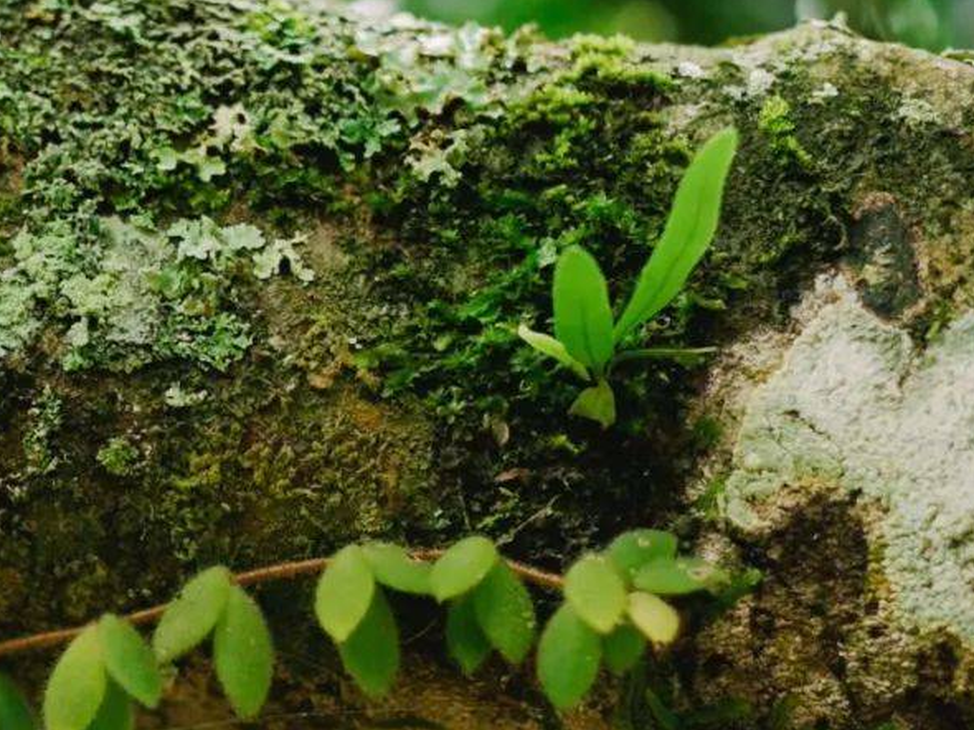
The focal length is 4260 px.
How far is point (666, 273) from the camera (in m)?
0.778
